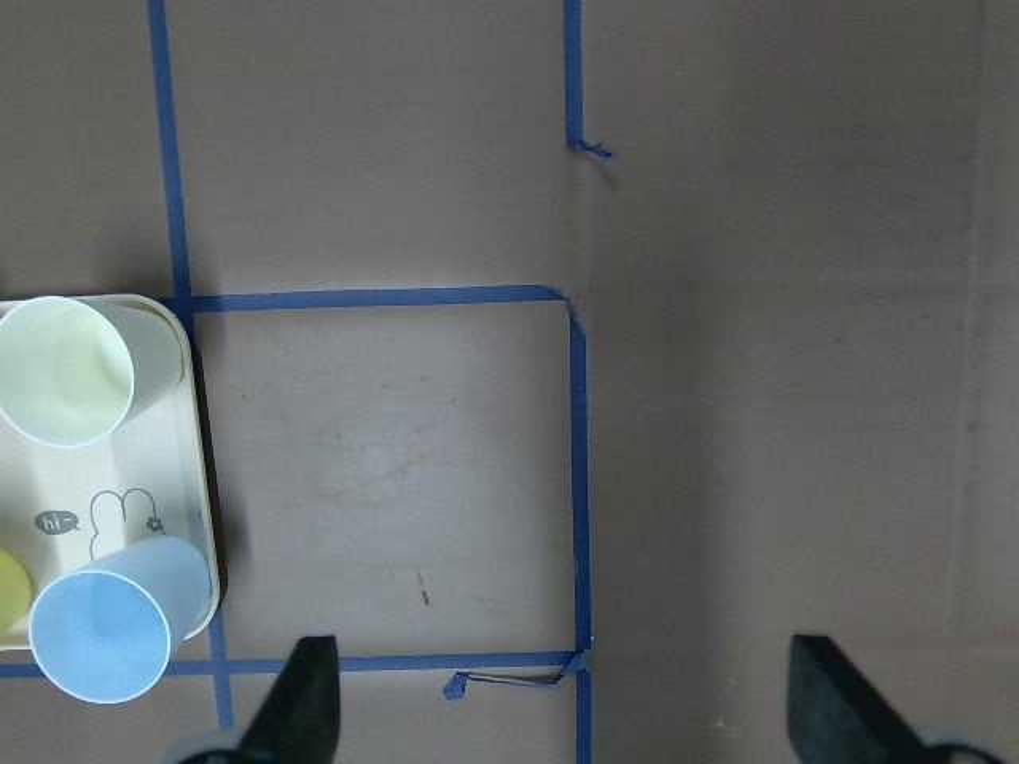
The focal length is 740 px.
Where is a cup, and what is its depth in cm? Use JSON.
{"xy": [107, 627], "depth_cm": 44.5}
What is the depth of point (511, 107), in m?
0.43
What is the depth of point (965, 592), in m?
0.48
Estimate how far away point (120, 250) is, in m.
0.45
